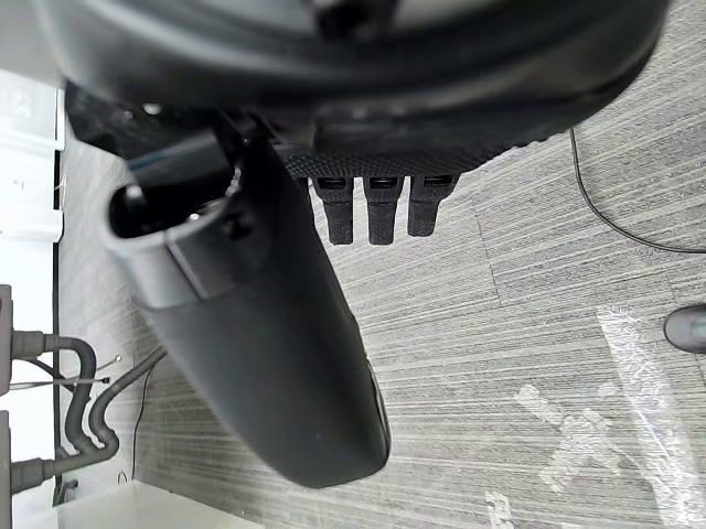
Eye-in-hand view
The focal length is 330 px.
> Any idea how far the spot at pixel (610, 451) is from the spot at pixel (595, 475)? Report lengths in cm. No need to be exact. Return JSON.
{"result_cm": 5}
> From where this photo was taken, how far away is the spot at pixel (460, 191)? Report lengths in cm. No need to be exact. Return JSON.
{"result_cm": 66}
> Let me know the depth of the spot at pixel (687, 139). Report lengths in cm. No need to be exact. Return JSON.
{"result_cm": 44}
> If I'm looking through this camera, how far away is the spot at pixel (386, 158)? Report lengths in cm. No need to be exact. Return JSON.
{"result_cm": 8}
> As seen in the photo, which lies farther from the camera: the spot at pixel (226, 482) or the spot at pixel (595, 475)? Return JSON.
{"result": "spot at pixel (226, 482)"}
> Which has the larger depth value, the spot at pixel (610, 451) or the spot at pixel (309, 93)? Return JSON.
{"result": "spot at pixel (610, 451)"}
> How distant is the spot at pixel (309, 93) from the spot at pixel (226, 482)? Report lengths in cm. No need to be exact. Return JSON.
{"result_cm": 138}
